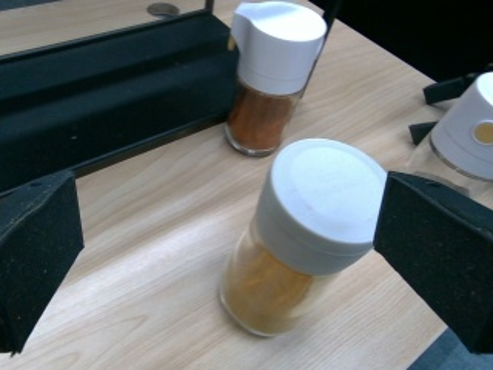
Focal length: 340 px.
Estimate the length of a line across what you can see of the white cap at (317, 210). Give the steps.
Real size ≈ 6.3 cm
Edges: (305, 271), (332, 140)
Size in pixels = sqrt((332 - 305)^2 + (271 - 140)^2) = 134 px
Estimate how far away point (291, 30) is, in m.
0.241
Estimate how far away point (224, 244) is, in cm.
27.7
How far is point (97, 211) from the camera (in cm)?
28.4
